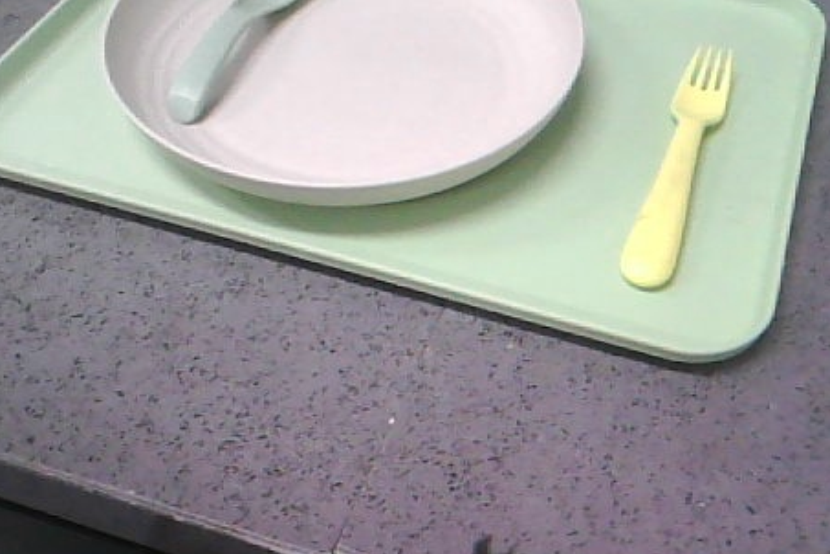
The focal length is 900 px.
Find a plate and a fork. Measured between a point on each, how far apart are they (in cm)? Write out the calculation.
Plate: at (404, 79), depth ~ 44.7 cm
Fork: at (704, 88), depth ~ 45.3 cm
Difference across the image ~ 15.0 cm
Depth difference = 45.3 - 44.7 = 0.6 cm
Total distance = sqrt(difference across the image**2 + depth difference**2) = sqrt(15.0**2 + 0.6**2) = 15.0 cm
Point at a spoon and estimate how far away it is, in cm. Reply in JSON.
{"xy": [228, 28], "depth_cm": 44.1}
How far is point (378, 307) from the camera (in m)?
0.372
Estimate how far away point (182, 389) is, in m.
0.345
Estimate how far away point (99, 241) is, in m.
0.390
